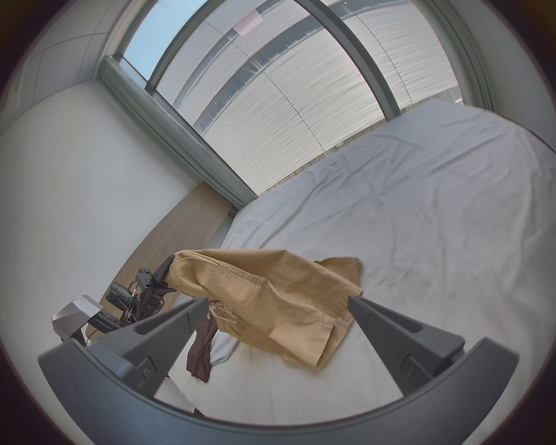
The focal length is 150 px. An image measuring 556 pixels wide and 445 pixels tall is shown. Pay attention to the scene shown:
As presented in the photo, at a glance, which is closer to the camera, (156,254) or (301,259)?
(301,259)

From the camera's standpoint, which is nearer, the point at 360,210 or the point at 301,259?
the point at 301,259

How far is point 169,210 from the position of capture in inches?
41.69

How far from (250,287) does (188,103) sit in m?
1.61

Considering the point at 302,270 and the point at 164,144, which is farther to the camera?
the point at 164,144

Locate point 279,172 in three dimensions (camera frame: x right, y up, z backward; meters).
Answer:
(0.014, 0.452, -1.325)

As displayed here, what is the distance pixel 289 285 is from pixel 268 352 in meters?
0.20

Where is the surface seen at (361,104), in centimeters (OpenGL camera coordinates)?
(62.6, 88.6, -85.2)

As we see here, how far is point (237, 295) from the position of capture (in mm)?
316

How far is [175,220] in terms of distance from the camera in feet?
3.33

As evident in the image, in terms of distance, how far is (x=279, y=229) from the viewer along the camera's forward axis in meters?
0.74

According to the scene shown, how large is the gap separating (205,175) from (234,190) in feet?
1.03

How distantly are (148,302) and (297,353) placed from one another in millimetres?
345

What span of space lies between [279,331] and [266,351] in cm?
10.1

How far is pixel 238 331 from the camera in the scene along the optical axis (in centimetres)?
41.0

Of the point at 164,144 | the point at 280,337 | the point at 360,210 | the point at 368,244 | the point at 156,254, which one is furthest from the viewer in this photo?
the point at 164,144

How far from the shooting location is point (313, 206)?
2.239 feet

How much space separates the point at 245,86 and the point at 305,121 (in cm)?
55.7

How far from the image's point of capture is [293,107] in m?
0.96

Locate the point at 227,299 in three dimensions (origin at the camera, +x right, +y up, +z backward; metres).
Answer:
(-0.114, -0.172, -0.308)

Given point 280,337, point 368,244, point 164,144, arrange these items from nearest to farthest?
point 280,337 < point 368,244 < point 164,144

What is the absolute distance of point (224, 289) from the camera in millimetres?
310

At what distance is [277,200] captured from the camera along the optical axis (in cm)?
104.6
